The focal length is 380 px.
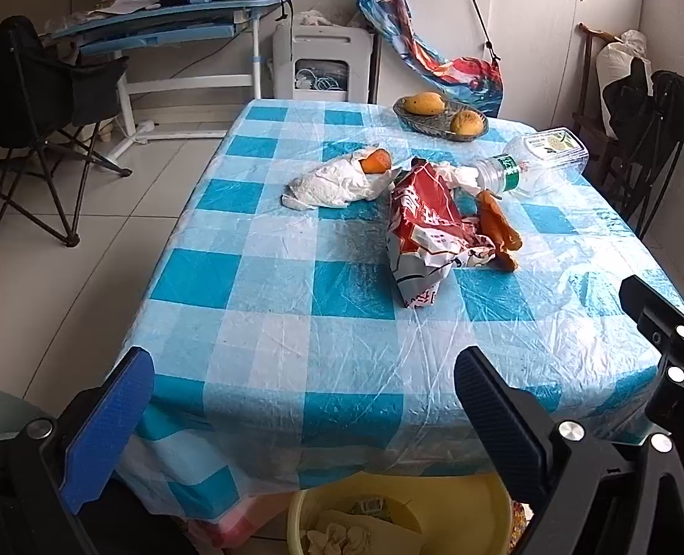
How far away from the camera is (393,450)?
22.5 centimetres

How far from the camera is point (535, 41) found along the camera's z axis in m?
1.114

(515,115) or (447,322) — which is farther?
(515,115)

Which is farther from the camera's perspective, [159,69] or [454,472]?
[159,69]

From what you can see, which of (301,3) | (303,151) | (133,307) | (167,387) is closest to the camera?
(167,387)

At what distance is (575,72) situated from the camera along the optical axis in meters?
1.180

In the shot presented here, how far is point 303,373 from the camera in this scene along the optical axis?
0.208 m

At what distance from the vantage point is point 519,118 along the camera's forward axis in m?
1.348

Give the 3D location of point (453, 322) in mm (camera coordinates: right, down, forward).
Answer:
(76, 31, 246)

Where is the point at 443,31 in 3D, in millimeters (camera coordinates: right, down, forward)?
(394, -867, 1107)

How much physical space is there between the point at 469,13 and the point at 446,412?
4.547ft

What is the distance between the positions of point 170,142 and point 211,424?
149.9cm

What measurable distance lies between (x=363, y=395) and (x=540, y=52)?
1.546m

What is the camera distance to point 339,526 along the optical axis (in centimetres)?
43.8

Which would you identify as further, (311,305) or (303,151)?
(303,151)

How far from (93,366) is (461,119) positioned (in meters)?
0.818

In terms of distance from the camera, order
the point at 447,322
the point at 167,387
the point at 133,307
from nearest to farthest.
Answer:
1. the point at 167,387
2. the point at 447,322
3. the point at 133,307

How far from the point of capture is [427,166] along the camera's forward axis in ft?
1.012

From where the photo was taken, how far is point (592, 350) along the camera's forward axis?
0.229m

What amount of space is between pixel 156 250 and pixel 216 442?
833mm

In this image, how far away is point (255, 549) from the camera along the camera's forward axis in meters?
0.438

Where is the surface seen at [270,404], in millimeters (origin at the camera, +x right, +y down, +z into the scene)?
(-37, 70, 194)

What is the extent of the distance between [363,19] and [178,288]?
4.267ft
